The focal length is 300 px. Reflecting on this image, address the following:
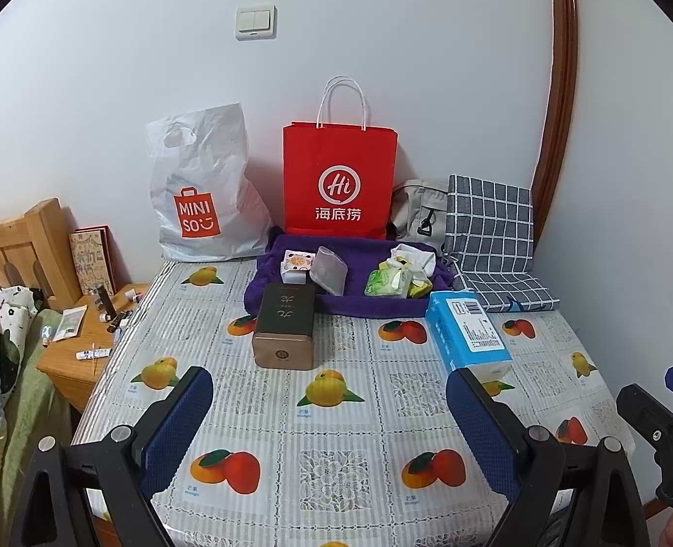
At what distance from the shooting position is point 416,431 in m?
0.333

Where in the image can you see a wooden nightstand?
[65,369]

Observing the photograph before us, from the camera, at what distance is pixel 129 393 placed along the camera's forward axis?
1.069 feet

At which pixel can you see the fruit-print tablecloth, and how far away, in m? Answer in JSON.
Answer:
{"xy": [334, 470], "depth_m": 0.287}

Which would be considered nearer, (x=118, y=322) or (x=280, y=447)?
(x=280, y=447)

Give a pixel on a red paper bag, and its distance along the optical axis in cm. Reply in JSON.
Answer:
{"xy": [339, 187], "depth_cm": 59.7}

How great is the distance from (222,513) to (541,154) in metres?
1.042

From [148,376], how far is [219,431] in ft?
0.475

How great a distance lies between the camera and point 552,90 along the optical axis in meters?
0.564

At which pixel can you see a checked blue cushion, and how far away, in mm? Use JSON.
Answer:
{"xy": [491, 236], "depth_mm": 615}

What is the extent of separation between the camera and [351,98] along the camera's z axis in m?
0.600

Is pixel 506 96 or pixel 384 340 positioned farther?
pixel 506 96

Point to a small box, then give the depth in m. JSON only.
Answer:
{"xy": [297, 266], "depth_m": 0.539}

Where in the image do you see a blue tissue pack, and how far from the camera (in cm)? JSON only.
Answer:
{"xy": [467, 333], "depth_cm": 40.4}

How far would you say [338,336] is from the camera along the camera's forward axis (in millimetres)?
465

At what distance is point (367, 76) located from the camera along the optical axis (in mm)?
571

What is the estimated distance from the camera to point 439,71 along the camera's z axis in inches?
22.31

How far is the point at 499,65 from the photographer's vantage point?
0.549 m

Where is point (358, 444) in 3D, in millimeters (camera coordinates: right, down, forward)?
(28, 203, 318)

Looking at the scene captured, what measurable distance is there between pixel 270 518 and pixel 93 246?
0.858 m

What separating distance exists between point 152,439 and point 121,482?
0.018 metres

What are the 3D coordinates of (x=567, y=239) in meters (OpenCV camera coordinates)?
(0.640, -0.102, 0.650)

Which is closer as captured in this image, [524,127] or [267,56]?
[267,56]
